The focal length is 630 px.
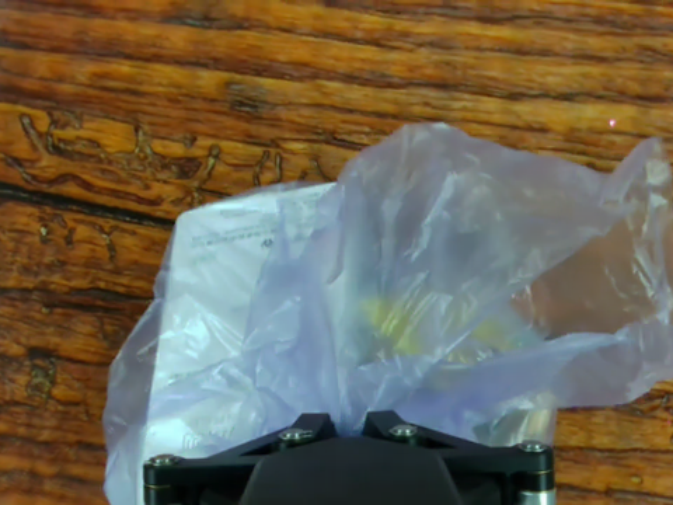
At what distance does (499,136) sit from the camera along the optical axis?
386 millimetres

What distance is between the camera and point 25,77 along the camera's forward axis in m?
0.420

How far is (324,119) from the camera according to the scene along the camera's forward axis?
15.66 inches

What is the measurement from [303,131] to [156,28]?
0.385 ft

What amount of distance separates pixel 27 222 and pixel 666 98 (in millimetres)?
404

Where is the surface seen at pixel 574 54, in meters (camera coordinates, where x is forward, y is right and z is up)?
(0.386, 0.145, 0.121)

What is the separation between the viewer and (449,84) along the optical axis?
1.285 ft

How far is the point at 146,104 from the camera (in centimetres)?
41.0

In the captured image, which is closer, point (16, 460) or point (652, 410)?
point (652, 410)

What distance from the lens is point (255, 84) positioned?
0.404 meters

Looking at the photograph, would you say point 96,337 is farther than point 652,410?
Yes

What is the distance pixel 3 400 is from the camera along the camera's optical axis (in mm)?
405

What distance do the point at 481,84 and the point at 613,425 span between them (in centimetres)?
21.8

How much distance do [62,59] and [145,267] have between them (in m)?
0.147

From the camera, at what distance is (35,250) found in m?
0.409

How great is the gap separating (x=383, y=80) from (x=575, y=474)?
263 millimetres

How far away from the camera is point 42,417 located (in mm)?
401

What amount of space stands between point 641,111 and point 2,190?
40.2cm

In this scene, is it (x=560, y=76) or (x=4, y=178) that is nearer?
(x=560, y=76)

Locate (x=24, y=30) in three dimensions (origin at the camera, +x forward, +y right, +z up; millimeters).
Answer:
(423, -204, 145)

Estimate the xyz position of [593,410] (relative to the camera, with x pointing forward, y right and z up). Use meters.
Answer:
(0.367, 0.151, -0.092)
